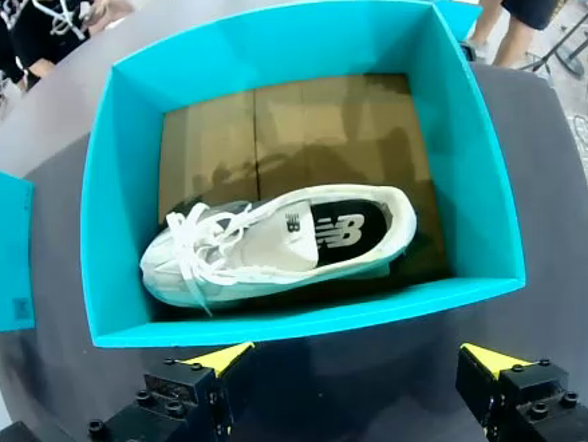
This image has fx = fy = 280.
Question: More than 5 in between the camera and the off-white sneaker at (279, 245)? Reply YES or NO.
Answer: YES

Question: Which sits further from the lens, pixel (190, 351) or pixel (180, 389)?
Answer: Pixel (190, 351)

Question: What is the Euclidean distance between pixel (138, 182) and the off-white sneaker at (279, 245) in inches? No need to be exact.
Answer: Approx. 8 in

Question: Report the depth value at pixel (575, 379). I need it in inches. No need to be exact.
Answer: Approx. 9 in

